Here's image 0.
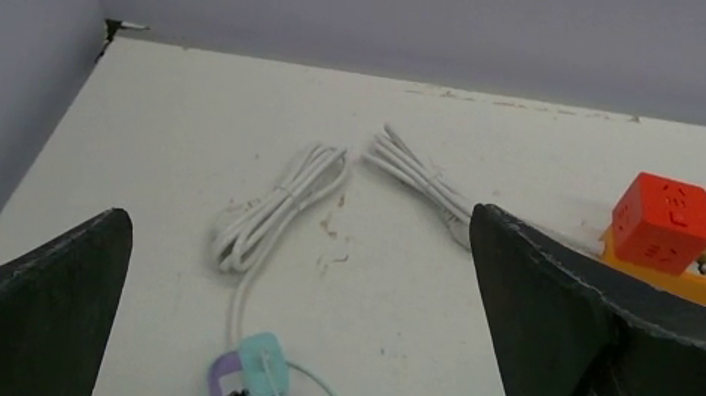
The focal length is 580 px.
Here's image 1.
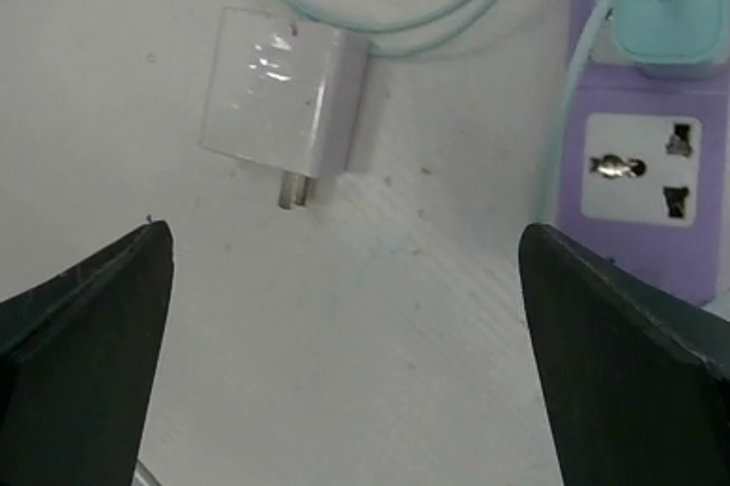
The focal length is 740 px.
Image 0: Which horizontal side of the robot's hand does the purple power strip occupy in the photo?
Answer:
left
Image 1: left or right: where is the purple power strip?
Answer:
right
